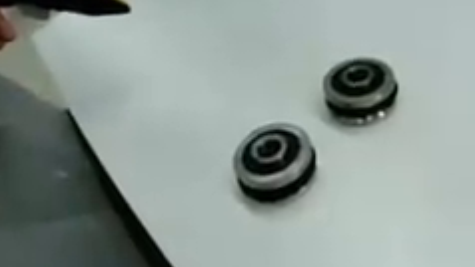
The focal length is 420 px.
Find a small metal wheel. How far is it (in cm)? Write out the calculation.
Location: (276, 162)
Edges: (234, 163), (314, 163)
Size in the image = 314 - 234 = 80 px
True size ~ 4.2 cm
Distance from the camera = focal length * true size / size in the image = 420 * 4.2 / 80 = 22.1 cm
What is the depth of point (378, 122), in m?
0.239
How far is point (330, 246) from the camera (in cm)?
19.2
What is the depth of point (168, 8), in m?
0.428
